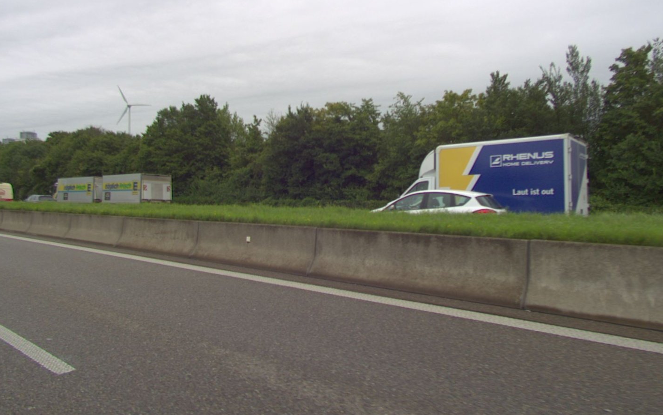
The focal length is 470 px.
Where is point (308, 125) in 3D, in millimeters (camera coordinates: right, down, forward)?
(-2576, -8708, 50412)

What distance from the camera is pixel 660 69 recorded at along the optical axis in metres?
31.1

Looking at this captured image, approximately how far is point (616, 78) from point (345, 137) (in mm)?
22505

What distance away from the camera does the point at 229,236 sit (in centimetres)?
956

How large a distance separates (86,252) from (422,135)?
107ft

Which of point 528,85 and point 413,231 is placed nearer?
point 413,231

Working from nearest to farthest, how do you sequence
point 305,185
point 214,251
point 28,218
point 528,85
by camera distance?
point 214,251 < point 28,218 < point 528,85 < point 305,185

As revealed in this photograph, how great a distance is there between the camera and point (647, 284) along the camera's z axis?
5123 mm

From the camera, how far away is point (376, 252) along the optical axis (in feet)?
23.8

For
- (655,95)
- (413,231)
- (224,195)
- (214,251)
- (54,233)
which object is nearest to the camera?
(413,231)

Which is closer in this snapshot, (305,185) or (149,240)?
(149,240)

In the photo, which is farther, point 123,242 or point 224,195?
point 224,195

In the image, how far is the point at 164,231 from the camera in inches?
439

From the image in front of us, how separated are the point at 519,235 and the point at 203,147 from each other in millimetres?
65514

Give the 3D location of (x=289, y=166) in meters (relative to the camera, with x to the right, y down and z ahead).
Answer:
(-4.68, -4.42, 50.93)

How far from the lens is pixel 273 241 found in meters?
8.72

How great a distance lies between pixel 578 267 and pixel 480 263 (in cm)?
113

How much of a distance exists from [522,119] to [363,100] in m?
17.6

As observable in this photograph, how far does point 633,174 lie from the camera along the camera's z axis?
40.6ft

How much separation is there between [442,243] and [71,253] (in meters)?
9.59

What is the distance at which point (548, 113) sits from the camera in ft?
114

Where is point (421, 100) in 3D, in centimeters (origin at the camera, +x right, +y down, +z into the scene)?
(840, -975, 4363)

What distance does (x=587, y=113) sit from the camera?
3478 cm
